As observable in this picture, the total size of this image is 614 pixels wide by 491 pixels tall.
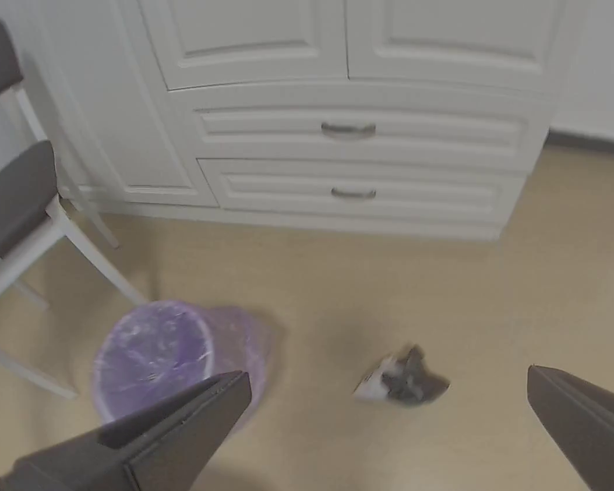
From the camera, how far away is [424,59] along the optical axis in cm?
42.6

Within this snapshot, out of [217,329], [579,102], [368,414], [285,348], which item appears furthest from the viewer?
[579,102]

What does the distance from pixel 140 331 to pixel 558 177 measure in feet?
4.315

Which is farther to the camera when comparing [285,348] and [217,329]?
[285,348]

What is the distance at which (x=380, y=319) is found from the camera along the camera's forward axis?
0.680 metres

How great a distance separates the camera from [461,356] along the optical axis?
582 mm

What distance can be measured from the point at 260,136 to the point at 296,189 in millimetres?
167

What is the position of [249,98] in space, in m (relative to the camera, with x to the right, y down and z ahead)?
(-0.126, -0.291, 0.580)

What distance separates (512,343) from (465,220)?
326mm

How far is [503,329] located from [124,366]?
0.779 meters

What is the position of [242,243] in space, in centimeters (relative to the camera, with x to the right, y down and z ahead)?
(-19.1, -0.4, 90.5)

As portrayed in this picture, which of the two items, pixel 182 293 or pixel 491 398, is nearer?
pixel 491 398

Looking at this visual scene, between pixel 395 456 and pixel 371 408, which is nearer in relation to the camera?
pixel 395 456

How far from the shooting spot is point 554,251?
673 millimetres

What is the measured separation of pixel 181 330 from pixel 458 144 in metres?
0.621

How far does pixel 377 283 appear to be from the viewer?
0.741 meters

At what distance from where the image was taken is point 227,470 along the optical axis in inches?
21.46

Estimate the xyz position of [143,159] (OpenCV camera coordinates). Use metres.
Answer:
(-0.469, -0.230, 0.810)

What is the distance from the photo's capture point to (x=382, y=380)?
478mm

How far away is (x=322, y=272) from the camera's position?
0.793m

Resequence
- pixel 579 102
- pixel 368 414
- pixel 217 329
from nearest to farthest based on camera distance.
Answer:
pixel 217 329 → pixel 368 414 → pixel 579 102

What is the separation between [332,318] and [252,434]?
30.9cm

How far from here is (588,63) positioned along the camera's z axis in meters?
0.659
